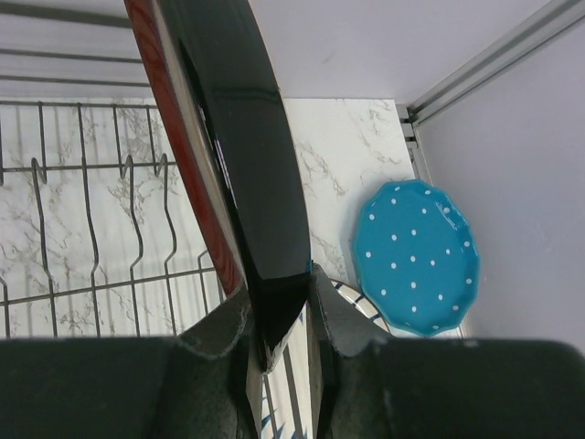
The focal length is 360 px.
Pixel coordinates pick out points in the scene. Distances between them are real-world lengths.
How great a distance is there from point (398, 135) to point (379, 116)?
0.038 m

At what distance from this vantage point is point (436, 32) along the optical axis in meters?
0.383

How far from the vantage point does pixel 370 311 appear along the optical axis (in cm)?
41.0

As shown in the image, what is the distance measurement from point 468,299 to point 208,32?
47.3cm

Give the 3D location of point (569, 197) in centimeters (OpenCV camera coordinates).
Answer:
(31.3, -2.6, 39.8)

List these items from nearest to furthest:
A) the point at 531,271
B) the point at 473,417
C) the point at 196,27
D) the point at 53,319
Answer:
the point at 473,417 < the point at 196,27 < the point at 53,319 < the point at 531,271

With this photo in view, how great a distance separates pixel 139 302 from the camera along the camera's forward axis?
1.096 ft

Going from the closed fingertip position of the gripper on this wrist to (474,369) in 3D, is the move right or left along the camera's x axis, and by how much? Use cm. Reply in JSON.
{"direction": "right", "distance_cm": 1.9}

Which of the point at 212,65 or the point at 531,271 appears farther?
the point at 531,271

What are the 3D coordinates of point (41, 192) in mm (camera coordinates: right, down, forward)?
(-227, -25, 323)

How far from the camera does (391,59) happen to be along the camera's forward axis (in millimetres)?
419

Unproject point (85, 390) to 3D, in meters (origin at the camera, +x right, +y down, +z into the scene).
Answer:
(-0.018, 0.015, 0.031)

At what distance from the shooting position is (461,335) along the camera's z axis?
49.9 cm

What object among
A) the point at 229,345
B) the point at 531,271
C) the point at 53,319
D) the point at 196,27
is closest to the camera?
the point at 229,345

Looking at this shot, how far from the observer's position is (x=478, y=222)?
0.506 m

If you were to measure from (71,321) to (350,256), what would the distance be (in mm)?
295

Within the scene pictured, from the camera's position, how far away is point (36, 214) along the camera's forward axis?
1.041 feet

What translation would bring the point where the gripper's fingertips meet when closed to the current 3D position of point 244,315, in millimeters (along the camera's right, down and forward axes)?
(-10, 3, -59)

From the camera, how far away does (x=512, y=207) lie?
18.03 inches

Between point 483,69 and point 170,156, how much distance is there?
400 millimetres

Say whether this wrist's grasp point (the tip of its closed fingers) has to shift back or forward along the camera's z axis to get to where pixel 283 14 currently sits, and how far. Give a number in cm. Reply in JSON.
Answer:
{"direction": "forward", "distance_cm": 15.8}

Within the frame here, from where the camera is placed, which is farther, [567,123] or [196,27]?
[567,123]

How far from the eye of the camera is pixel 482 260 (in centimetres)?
50.9

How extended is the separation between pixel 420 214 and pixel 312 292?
40.7cm

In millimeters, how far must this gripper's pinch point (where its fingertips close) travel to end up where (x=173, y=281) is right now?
234

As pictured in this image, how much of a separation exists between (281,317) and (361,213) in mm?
336

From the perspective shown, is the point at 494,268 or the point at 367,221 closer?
the point at 367,221
